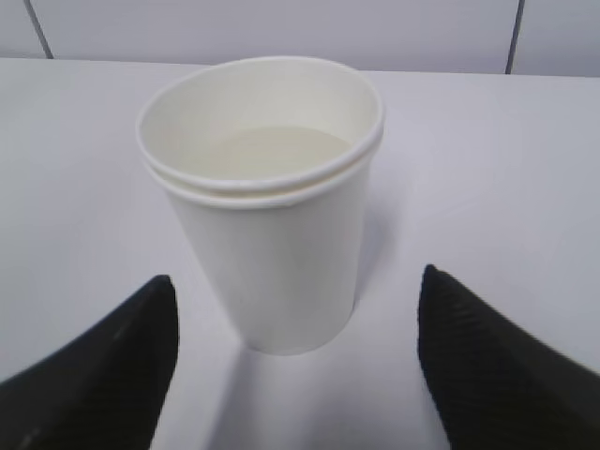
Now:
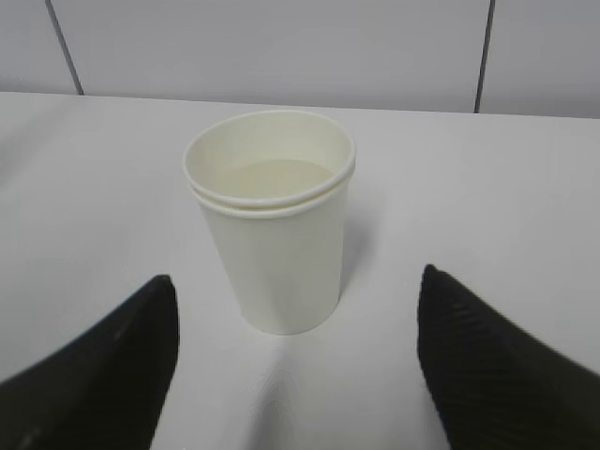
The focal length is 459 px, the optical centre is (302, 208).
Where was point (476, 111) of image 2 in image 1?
[508, 71]
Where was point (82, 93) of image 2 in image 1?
[50, 56]
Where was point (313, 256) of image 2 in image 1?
[322, 258]
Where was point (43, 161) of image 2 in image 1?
out of view
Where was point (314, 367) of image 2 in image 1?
[323, 399]
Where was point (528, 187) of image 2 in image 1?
[580, 161]
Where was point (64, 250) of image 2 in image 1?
[13, 242]
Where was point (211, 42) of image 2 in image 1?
out of view
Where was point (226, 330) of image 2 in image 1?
[209, 347]
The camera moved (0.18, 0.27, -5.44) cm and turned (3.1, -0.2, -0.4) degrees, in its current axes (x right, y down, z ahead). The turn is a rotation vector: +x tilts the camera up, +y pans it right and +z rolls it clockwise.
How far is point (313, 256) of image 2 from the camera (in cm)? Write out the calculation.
In image 1: (322, 258)
Lens distortion: small
Without the rotation = (322, 258) rotated by (-3.1, 0.2, 0.4) degrees = (323, 283)
Disparity in y = 283 - 256 = 27 px
Pixels from centre = 283 - 208 = 75 px
Depth = (focal length × move down - pixels from centre × move ahead) / disparity = (459 × 0.27 - 75 × (-5.44)) / 27 = (123.93 - (-408)) / 27 = 531.93 / 27 = 19.7 cm
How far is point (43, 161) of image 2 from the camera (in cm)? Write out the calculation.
In image 1: out of view, so can't triangulate
Depth ≈ 38.7 cm
